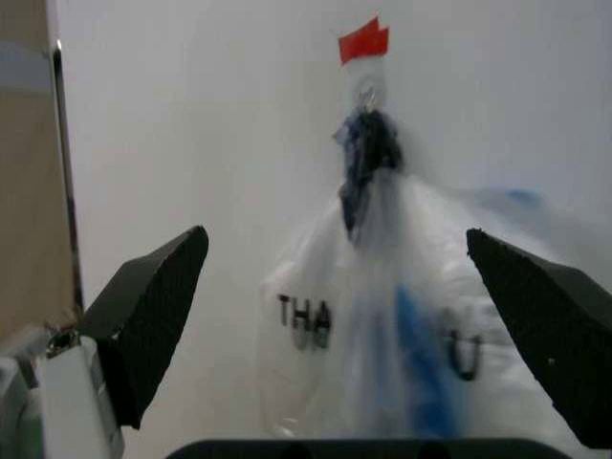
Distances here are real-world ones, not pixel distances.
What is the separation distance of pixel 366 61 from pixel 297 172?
0.130m

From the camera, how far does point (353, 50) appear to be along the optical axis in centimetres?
36.1

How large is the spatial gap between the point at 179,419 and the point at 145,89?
0.467 metres

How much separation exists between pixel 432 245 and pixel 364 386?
0.429ft

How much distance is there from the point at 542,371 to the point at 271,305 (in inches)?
13.25

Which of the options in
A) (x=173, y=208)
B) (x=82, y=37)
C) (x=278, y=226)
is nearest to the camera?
(x=278, y=226)

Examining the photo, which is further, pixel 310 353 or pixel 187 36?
pixel 187 36

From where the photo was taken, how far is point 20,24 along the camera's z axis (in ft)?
5.729

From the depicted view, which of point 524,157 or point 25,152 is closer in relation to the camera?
point 524,157

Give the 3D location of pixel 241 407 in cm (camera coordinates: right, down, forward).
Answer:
(-9.6, 20.3, 48.2)

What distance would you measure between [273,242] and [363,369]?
18.0 cm

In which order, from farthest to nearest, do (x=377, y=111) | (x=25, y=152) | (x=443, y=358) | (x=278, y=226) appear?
1. (x=25, y=152)
2. (x=278, y=226)
3. (x=377, y=111)
4. (x=443, y=358)

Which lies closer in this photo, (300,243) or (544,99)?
(544,99)

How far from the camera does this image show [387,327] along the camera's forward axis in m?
0.307

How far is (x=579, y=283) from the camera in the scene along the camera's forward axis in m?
0.081

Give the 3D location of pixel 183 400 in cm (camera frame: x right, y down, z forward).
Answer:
(-21.8, 22.8, 56.4)

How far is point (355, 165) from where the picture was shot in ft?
1.102

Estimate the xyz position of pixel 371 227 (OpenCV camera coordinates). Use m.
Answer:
(0.071, -0.005, 0.323)

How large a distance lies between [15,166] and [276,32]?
1.998 metres

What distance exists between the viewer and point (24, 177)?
1.717m

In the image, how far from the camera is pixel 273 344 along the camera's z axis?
1.316 ft

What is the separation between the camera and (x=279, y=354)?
395mm

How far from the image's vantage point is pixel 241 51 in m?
0.453
